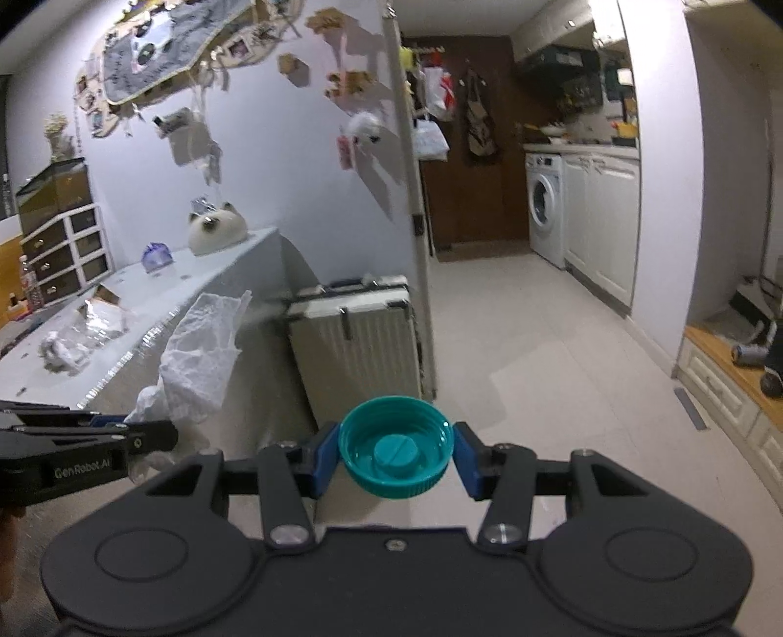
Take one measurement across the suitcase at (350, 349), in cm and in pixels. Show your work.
Actual size: about 35.6 cm
Opposite edges: (297, 365), (415, 331)
Size in the image = sqrt((415 - 297)^2 + (365 - 331)^2) = 123 px
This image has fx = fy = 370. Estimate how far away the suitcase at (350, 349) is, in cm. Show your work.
Depth = focal length * actual size / size in the image = 370 * 35.6 / 123 = 107.1 cm
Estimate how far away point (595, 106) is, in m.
2.058
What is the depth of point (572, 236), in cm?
217.6
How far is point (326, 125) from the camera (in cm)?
91.6
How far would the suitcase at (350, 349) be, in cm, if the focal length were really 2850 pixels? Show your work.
Depth = focal length * actual size / size in the image = 2850 * 35.6 / 123 = 824.9 cm
